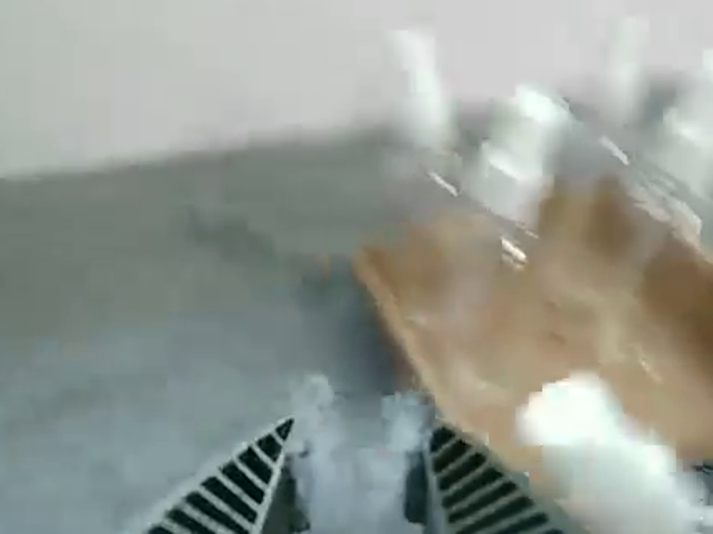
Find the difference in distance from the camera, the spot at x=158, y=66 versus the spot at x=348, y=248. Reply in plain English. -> Looks like 6.4 cm.
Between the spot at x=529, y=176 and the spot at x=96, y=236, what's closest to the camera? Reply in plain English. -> The closer one is the spot at x=529, y=176.
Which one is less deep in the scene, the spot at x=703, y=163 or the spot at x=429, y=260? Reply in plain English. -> The spot at x=703, y=163, I think.
